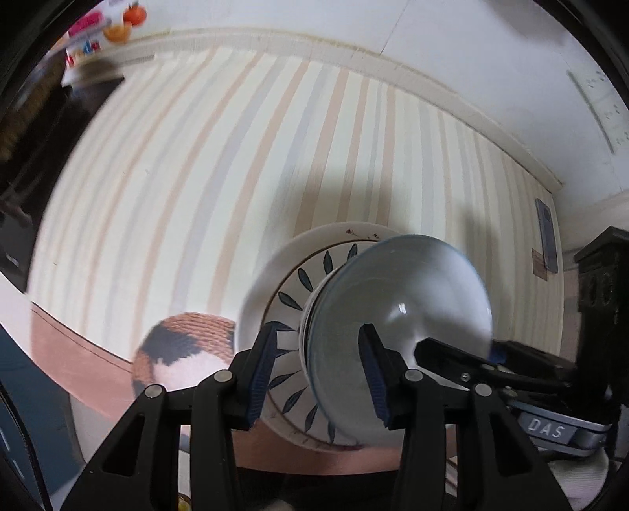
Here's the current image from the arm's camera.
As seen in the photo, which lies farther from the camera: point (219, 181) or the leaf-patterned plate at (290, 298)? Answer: point (219, 181)
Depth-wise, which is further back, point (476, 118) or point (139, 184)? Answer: point (476, 118)
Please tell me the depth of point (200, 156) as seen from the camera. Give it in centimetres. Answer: 22.8
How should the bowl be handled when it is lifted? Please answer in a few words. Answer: Grip the rim gently and keep it steady.
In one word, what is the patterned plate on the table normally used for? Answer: Serving
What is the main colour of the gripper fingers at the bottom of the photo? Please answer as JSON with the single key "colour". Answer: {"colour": "black"}
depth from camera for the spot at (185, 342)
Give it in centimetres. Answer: 19.5
